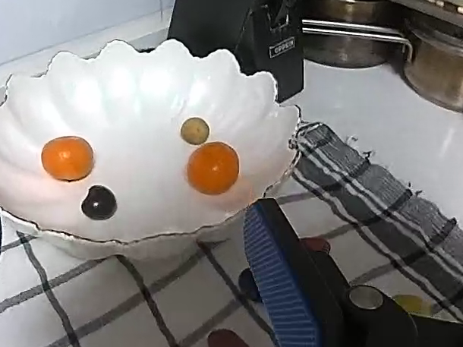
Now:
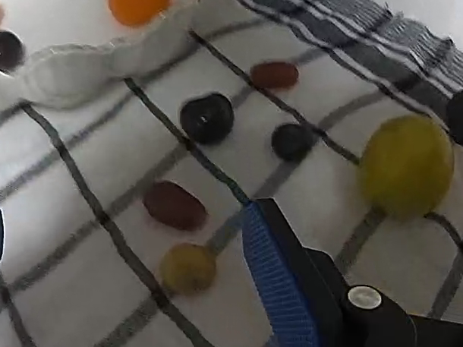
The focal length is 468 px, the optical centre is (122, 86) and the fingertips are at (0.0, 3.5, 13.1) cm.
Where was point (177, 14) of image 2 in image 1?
[247, 195]
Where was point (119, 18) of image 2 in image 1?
[195, 187]
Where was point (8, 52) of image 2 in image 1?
[105, 206]
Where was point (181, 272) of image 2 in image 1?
out of view
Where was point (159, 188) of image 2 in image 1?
[219, 334]
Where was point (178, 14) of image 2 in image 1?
[248, 196]
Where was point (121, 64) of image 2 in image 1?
[201, 237]
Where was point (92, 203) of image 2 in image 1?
[169, 337]
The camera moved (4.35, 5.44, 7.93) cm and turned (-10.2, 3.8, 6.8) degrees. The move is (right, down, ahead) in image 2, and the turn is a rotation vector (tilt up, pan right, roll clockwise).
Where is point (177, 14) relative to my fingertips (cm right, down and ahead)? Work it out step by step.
Same point in image 1: (247, 195)
Lens distortion: too large to triangulate
Estimated depth ~ 23.0 cm
Right of the camera = (x - centre x) * depth / focal length = (177 - 122) * 23.0 / 468 = 2.7 cm
Down from the camera = (y - centre y) * depth / focal length = (14 - 86) * 23.0 / 468 = -3.5 cm
From the fingertips = (right, down, depth) - fingertips = (2.7, -3.5, 23.0) - (0.0, 3.5, 13.1) = (2.7, -7.0, 9.9) cm
Between the fingers? no
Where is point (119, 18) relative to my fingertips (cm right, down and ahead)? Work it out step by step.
Same point in image 1: (195, 187)
Lens distortion: small
With the camera's turn undone = (195, 187) rotated by (10.2, -3.8, -6.8) degrees = (169, 95)
Parallax in y = 95 - 18 = 77 px
Pixels from centre = 95 - 86 = 9 px
Depth = (focal length * move down - pixels from centre * move ahead) / parallax = (468 * 5.44 - 9 * 7.93) / 77 = (2545.92 - 71.37) / 77 = 2474.55 / 77 = 32.1 cm
Right of the camera = (x - centre x) * depth / focal length = (119 - 122) * 32.1 / 468 = -0.2 cm
Down from the camera = (y - centre y) * depth / focal length = (18 - 86) * 32.1 / 468 = -4.7 cm
From the fingertips = (right, down, depth) - fingertips = (-0.2, -4.7, 32.1) - (0.0, 3.5, 13.1) = (-0.2, -8.2, 19.0) cm
Between the fingers? no
